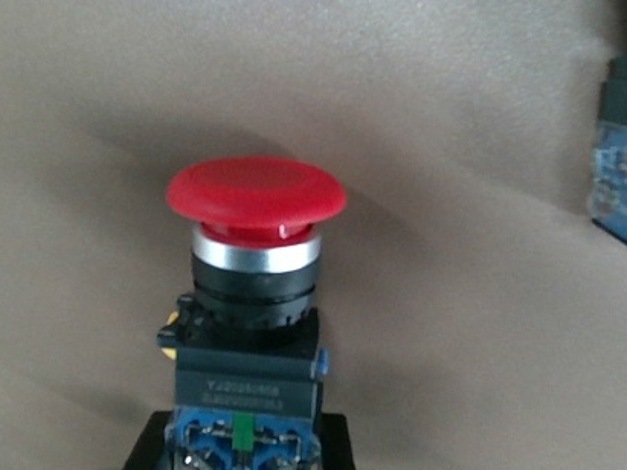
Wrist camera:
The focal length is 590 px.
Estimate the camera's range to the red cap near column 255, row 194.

12.3 cm

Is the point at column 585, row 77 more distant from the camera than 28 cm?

Nope

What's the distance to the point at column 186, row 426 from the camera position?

13.8 cm

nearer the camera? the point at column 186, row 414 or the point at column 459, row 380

The point at column 186, row 414

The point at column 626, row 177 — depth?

12.9 cm

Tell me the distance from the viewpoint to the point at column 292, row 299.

13.2 cm

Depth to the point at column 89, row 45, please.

14.0 cm

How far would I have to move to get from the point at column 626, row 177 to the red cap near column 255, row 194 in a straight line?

8.0 cm

